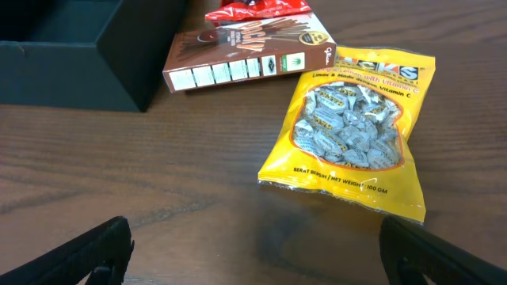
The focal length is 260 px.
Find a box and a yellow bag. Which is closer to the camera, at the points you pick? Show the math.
Box: pixel (256, 50), depth ≈ 21.8 cm
Yellow bag: pixel (341, 154), depth ≈ 17.9 cm
Comparison: 17.9 < 21.8
Answer: yellow bag
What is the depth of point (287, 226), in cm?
18.2
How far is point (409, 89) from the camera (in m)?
0.204
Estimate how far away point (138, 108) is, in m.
0.235
